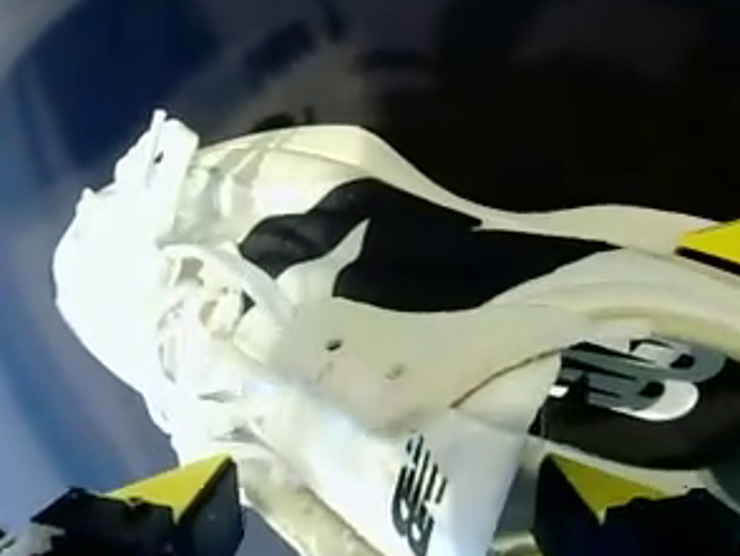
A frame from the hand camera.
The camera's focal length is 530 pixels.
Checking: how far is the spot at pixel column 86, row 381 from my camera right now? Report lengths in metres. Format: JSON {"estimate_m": 0.296}
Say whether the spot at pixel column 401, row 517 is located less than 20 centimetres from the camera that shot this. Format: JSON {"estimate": true}
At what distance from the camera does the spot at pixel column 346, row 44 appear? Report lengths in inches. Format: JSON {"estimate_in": 7.1}
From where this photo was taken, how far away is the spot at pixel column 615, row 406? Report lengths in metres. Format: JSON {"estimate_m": 0.147}
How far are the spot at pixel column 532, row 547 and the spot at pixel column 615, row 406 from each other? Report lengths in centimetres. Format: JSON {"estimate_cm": 5.5}
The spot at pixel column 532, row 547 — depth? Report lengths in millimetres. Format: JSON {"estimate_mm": 114}
